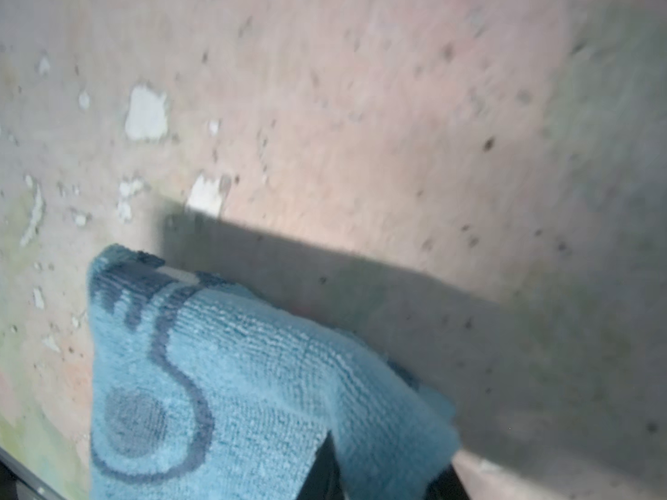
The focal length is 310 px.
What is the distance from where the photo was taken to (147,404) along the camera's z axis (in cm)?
11.6

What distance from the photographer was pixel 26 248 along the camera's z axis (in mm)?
174

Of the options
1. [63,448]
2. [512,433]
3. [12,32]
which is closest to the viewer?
[512,433]

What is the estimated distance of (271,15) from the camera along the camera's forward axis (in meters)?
0.092

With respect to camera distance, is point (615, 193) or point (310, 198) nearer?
point (615, 193)

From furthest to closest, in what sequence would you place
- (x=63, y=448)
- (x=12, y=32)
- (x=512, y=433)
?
(x=63, y=448)
(x=12, y=32)
(x=512, y=433)

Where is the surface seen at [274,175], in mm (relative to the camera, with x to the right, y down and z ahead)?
(-18, -22, 102)

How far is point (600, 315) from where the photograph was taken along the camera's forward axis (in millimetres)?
68

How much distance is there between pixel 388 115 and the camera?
83 mm

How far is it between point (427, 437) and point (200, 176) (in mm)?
105

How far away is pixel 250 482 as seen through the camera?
106 millimetres

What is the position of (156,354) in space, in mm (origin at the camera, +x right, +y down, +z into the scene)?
(-56, 32, 106)

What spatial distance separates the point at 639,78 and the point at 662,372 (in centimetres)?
6.4

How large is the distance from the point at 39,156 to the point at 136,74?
0.070 meters

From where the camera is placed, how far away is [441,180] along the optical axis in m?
0.080

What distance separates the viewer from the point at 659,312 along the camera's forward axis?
0.063m

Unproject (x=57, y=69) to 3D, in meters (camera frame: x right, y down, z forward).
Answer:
(-0.104, -0.064, 0.136)

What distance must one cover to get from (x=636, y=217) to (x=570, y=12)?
0.147 feet

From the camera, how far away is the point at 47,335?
0.606 feet

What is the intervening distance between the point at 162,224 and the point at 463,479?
138 millimetres

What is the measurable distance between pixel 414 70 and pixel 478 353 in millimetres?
74

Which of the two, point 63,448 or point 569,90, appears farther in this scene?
point 63,448

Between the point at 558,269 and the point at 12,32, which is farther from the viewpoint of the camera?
the point at 12,32
